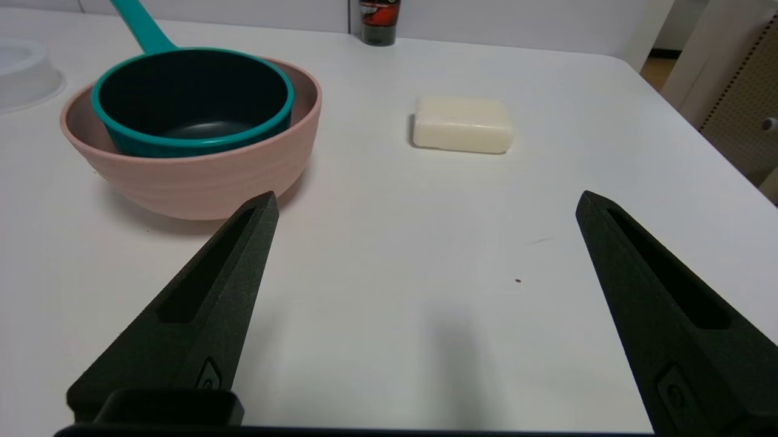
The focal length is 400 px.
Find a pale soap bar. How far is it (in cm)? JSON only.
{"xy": [463, 123], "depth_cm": 33.7}
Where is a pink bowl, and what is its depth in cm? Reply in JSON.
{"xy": [196, 187], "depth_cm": 21.2}
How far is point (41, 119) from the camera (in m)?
0.36
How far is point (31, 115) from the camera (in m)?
0.36
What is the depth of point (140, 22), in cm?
28.3
